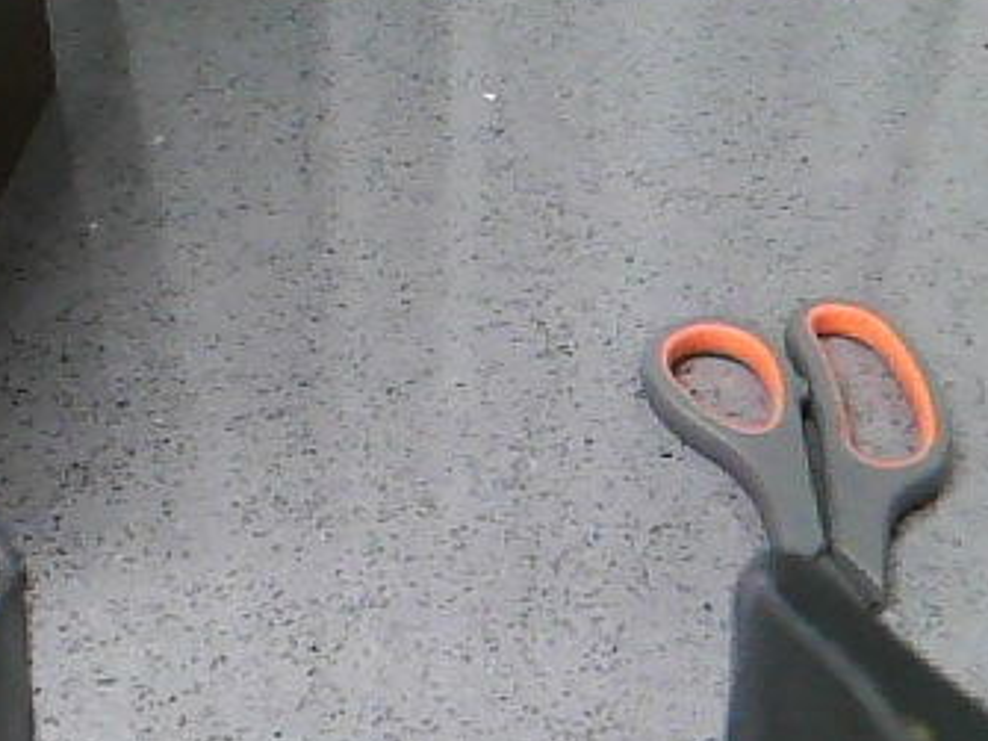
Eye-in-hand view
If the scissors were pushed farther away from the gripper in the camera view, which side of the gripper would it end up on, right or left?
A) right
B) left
A

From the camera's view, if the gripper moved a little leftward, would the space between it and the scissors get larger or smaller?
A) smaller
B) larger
B

